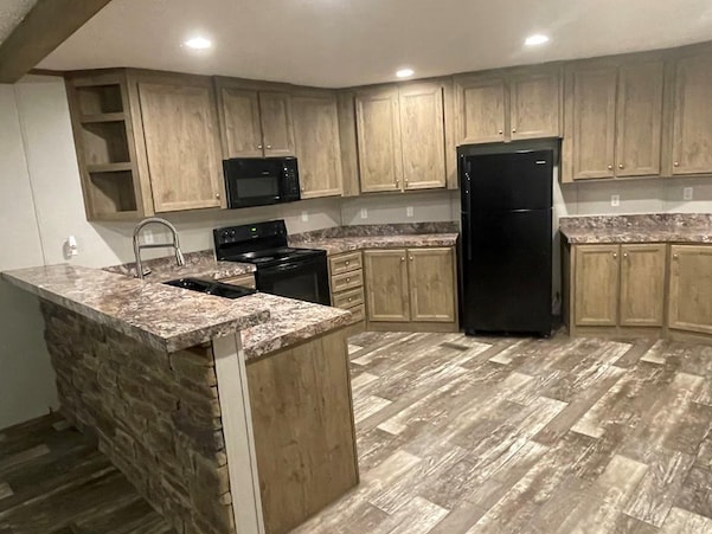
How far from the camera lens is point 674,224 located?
4191 mm

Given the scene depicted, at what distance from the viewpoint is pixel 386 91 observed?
179 inches

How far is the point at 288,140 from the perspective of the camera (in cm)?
427

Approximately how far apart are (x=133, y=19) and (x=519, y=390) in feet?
10.3

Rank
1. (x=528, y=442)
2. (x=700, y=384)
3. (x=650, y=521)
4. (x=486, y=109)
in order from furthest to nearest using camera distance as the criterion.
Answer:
(x=486, y=109) > (x=700, y=384) > (x=528, y=442) > (x=650, y=521)

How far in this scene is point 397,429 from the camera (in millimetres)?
2870

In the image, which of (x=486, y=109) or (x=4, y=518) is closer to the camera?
(x=4, y=518)

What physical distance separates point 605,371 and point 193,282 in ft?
9.60

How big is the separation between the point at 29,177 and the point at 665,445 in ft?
13.5

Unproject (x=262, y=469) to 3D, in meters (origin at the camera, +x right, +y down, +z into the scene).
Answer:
(-0.38, 0.82, 1.95)

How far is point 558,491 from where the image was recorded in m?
2.23

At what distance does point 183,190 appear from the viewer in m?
3.57

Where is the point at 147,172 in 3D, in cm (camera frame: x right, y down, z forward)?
(-148, -67, 337)

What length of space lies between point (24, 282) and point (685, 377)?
4.21 metres

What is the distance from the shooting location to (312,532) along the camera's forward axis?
2.07 meters

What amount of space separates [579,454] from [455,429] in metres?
0.66

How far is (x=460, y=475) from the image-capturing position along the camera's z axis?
7.87 ft

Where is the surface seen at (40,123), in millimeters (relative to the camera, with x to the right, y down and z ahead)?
(-2096, -953, 3158)

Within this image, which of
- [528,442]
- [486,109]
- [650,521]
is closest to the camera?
[650,521]

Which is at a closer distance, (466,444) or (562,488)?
(562,488)

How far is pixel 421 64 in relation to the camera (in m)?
3.82

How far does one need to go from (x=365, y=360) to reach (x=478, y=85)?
2606 mm

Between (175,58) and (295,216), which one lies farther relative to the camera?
(295,216)
